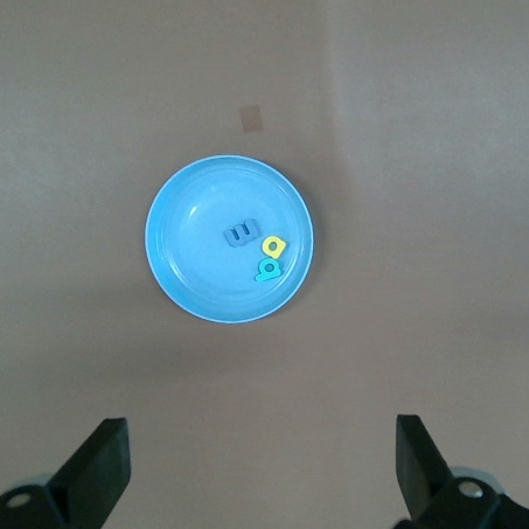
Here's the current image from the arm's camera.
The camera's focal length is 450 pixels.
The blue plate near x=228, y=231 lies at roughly 54.8 cm from the camera.
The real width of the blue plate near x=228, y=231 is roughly 19.9 cm.
